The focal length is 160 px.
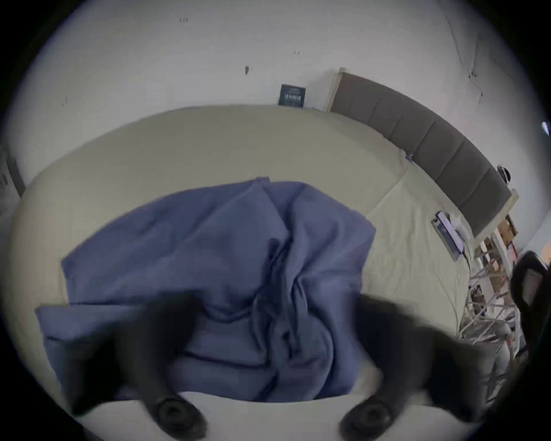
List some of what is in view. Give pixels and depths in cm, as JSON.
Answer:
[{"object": "cloth", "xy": [278, 326], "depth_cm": 9.4}]

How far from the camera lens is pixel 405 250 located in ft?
0.75

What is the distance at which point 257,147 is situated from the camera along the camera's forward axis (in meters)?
0.33

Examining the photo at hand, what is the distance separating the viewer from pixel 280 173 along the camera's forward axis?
28.1 centimetres

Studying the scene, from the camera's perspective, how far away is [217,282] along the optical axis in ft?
0.36

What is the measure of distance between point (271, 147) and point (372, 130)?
2.155 ft

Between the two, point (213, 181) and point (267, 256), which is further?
point (213, 181)

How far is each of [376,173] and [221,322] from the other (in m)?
0.46

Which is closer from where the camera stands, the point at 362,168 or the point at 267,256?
the point at 267,256

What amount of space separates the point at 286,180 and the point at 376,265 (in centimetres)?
19.6

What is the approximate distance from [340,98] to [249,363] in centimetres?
119.9

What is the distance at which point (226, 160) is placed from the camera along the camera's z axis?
282mm

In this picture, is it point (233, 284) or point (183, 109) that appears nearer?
point (233, 284)

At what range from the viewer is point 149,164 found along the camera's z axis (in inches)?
9.57

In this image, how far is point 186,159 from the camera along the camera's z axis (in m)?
0.27

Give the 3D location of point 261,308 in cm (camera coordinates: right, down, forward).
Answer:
(-1.0, 6.2, 10.4)

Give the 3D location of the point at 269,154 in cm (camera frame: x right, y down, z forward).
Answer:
(-1.2, -13.8, 32.0)

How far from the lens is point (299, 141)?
1.300 feet
